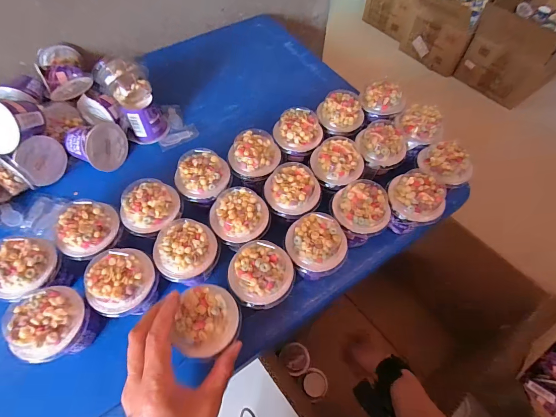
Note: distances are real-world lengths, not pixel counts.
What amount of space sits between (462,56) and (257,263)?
4.697 feet

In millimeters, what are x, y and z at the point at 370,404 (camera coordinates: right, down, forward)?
(140, 295, 482)

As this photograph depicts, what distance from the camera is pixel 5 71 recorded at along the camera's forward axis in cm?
55.0

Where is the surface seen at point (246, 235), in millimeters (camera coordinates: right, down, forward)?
(-37, 32, 370)

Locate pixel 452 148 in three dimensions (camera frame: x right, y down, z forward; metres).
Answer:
(0.228, -0.079, 0.420)

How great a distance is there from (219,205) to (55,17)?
469mm

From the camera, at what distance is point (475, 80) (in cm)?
133.7

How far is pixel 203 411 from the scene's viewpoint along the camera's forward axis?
26.8 cm

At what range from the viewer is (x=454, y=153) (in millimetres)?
414

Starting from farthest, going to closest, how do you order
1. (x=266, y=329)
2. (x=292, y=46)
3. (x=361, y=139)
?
(x=292, y=46) → (x=361, y=139) → (x=266, y=329)

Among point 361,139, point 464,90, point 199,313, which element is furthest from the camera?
point 464,90

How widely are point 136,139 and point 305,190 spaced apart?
30.8cm

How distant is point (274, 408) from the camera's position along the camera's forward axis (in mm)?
747

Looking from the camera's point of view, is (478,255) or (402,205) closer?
(402,205)

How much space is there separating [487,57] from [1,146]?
5.052 ft

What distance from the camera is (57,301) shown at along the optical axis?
31.3 cm

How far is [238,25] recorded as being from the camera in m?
0.692

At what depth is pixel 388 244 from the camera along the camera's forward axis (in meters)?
0.432

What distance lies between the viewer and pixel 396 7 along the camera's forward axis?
146.3 centimetres

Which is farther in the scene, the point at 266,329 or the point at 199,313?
the point at 266,329

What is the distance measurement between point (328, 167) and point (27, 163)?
0.411m

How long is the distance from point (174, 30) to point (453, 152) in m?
0.565
